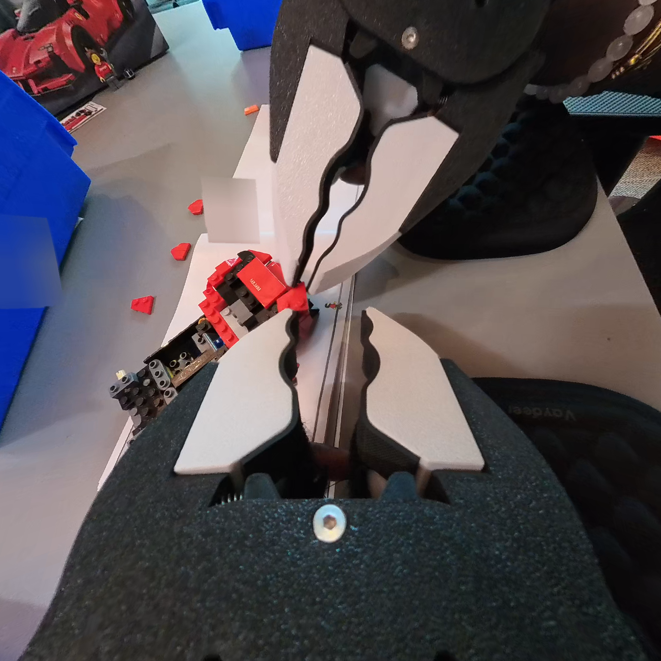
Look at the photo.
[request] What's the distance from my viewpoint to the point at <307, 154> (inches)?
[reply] About 4.5 inches
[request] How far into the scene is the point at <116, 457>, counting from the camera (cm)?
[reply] About 16.5 centimeters
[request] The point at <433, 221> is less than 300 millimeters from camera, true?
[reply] Yes
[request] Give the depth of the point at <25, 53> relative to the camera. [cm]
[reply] About 35.6 centimeters
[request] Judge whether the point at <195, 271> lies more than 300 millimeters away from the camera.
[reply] No
